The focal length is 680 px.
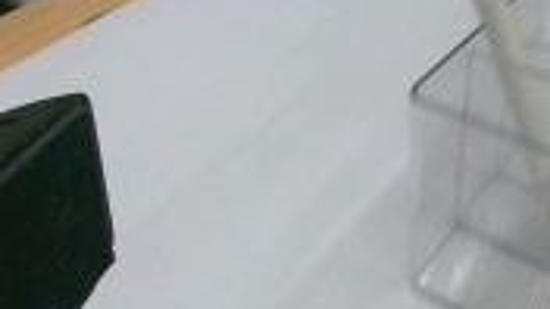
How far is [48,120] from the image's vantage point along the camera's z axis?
3.32 inches

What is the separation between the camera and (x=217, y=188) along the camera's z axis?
34.9 cm

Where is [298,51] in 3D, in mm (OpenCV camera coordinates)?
(17, -66, 438)

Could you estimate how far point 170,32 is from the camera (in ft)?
1.556

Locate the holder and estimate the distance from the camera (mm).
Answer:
[535,148], 196 mm

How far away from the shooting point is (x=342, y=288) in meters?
0.290

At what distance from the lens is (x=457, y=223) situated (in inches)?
9.43

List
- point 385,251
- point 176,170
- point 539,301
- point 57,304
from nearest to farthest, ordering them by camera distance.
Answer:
point 57,304
point 539,301
point 385,251
point 176,170

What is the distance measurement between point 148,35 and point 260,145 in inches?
5.79

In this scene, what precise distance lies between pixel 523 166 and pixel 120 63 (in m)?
0.309

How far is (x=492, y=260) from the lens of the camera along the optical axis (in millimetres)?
240

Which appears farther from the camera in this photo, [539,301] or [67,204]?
[539,301]

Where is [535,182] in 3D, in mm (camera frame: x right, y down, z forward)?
(82, 9, 203)

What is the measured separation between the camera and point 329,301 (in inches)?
11.28

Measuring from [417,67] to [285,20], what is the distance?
106mm

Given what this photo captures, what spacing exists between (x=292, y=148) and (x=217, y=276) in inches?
3.50

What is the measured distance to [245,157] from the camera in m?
0.364

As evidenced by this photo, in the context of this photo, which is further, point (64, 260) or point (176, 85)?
point (176, 85)
